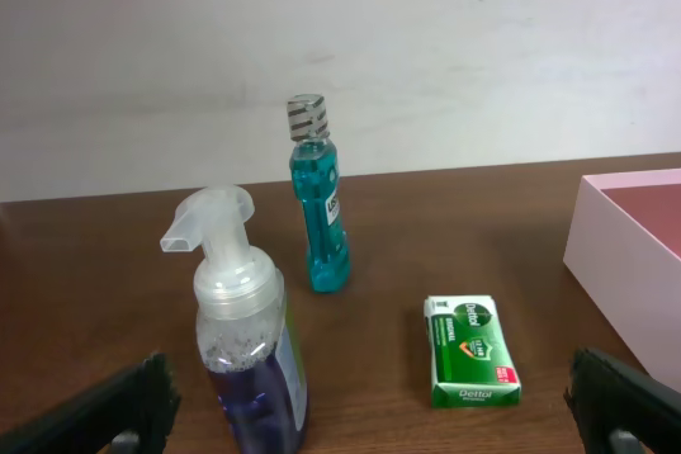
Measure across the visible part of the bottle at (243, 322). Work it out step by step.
True span ~ 4.4 cm
Endpoints: (197, 339), (287, 307)
Span in the image = sqrt((287 - 197)**2 + (339 - 307)**2) = 96 px
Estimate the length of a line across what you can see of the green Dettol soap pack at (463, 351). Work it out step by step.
True span ~ 5.0 cm
Endpoints: (433, 354), (506, 347)
Span in the image = sqrt((506 - 433)**2 + (354 - 347)**2) = 73 px
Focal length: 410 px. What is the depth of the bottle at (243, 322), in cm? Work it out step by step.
Depth = focal length * true span / span in the image = 410 * 4.4 / 96 = 18.8 cm
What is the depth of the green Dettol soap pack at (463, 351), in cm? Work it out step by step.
Depth = focal length * true span / span in the image = 410 * 5.0 / 73 = 28.1 cm
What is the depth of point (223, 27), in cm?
52.3
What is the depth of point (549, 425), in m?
0.259
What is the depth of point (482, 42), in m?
0.542
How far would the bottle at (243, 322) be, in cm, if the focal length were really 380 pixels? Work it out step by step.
Depth = focal length * true span / span in the image = 380 * 4.4 / 96 = 17.4 cm
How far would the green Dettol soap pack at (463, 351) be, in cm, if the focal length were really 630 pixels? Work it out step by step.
Depth = focal length * true span / span in the image = 630 * 5.0 / 73 = 43.2 cm
